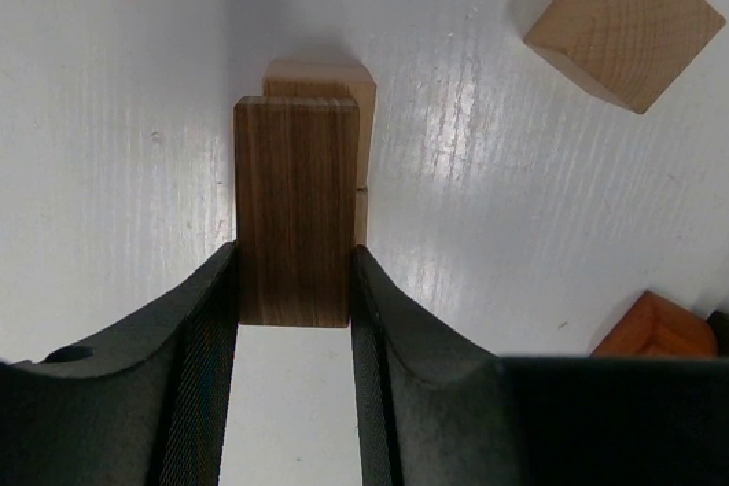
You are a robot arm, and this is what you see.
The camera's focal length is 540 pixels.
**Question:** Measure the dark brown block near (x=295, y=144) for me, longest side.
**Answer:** 5.9 centimetres

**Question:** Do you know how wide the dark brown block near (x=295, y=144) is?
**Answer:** 2.8 centimetres

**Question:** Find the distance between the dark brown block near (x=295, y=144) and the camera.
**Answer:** 12.8 centimetres

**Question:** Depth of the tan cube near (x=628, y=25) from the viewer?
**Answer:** 13.4 centimetres

